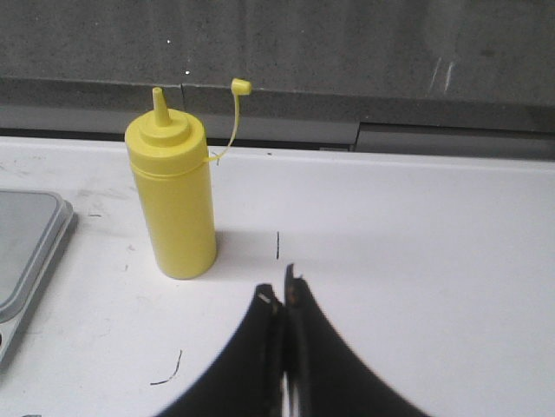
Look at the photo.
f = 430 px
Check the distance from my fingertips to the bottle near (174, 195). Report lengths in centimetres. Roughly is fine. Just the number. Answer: 24
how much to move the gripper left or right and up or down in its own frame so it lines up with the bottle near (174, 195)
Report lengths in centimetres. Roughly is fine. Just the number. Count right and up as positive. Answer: -8, -5
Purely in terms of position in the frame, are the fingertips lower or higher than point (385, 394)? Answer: higher
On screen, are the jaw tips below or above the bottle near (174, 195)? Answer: below
